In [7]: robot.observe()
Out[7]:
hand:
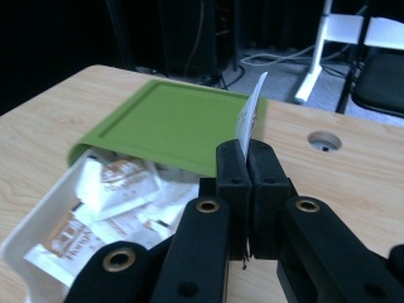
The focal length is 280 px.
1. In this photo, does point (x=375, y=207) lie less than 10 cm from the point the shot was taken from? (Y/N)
N
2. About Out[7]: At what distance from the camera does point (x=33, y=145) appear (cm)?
44.8 cm
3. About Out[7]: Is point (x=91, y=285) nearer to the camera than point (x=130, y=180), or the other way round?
point (x=91, y=285)
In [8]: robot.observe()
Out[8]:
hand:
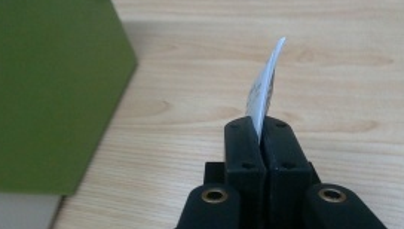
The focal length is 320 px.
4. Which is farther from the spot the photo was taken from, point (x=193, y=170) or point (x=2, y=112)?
point (x=193, y=170)
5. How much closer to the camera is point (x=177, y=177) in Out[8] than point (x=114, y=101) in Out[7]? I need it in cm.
34.7 cm
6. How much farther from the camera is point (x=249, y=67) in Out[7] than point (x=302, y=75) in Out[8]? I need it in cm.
161.5 cm
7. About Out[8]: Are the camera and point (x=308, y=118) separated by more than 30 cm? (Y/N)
N
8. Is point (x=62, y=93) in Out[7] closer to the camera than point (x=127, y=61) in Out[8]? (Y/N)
N
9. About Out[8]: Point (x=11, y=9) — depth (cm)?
14.9 cm
